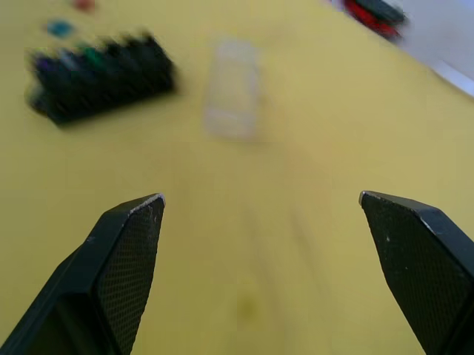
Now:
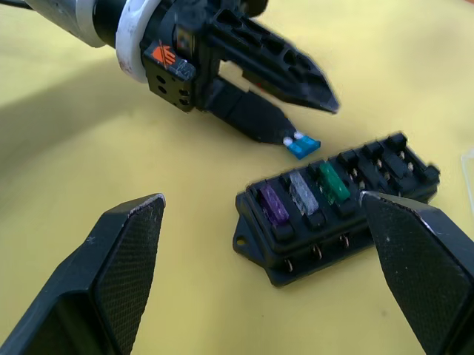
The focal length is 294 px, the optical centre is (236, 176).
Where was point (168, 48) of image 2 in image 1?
out of view
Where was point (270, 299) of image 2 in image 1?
[52, 133]
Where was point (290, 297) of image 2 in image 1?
[68, 132]
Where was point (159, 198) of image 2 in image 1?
on the gripper
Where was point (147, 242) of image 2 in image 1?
on the gripper
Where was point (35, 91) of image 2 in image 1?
out of view
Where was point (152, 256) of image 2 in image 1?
on the gripper
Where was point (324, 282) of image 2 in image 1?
[95, 124]
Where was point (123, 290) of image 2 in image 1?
on the gripper
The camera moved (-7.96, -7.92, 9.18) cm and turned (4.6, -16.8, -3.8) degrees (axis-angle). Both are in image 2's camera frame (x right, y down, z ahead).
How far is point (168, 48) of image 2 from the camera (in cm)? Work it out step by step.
Same point in image 1: out of view, so can't triangulate
Depth by eye ≈ 15.6 cm
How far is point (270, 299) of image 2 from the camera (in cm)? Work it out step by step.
Same point in image 1: (52, 133)
Lens distortion: small
With the camera's turn undone = (52, 133) rotated by (-4.6, 16.8, 3.8) degrees = (159, 153)
Shift in y = 153 - 299 = -146 px
Pixels from centre = 153 - 176 = -23 px
Depth = (focal length × move down - pixels from centre × move ahead) / shift = (294 × (-7.92) - (-23) × 9.18) / (-146) = (-2328.48 - (-211.14)) / (-146) = -2117.34 / (-146) = 14.5 cm
